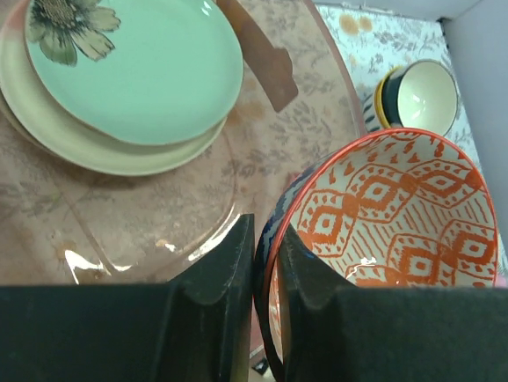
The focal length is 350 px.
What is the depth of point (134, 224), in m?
0.36
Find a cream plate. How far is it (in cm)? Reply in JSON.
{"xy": [89, 149], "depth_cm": 30.2}
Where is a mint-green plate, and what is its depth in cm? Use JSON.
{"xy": [134, 50], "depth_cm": 33.3}
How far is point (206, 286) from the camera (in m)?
0.08
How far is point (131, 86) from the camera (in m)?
0.32
